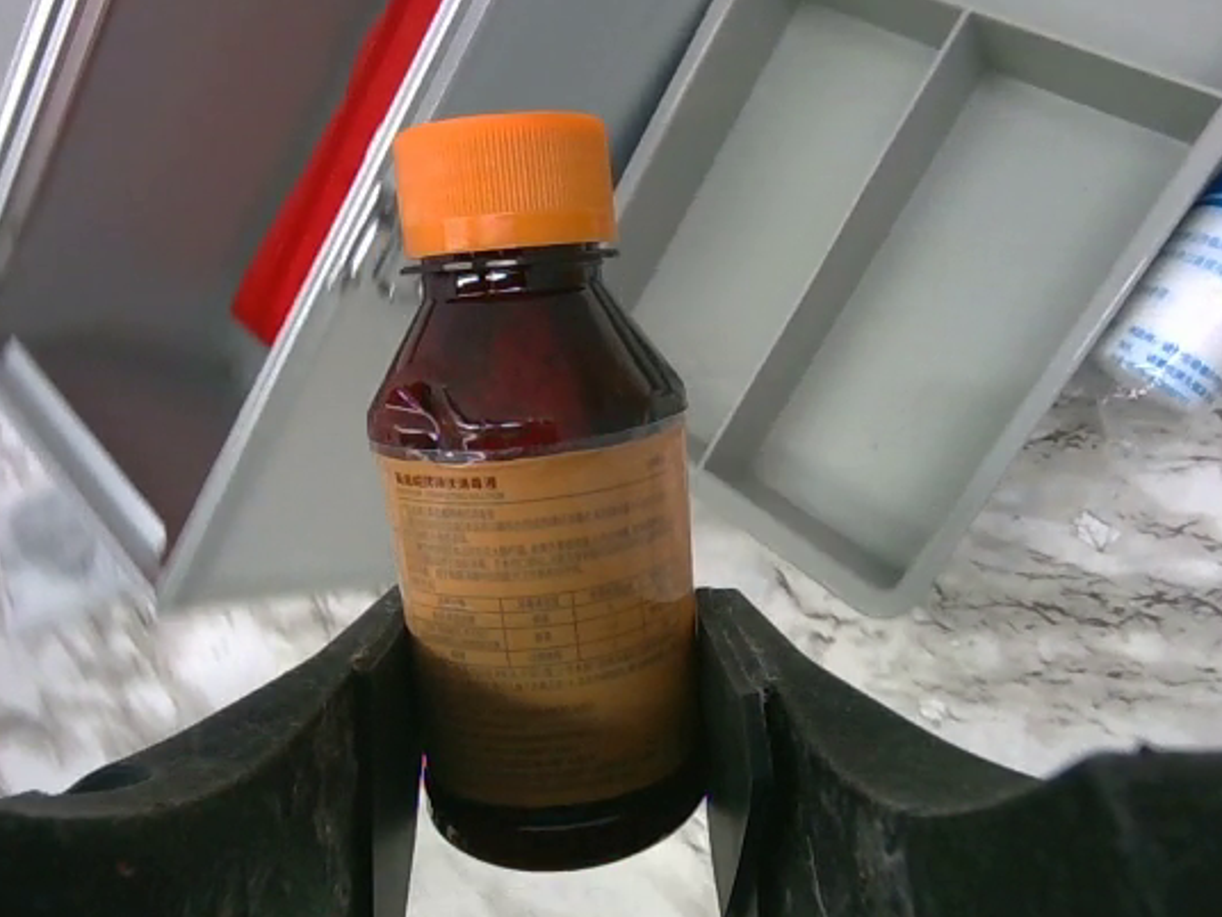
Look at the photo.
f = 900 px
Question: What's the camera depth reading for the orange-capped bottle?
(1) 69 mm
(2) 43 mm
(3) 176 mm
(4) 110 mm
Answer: 4

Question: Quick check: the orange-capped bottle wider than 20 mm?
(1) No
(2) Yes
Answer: 2

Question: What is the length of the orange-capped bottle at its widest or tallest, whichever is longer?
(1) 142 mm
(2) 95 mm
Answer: 2

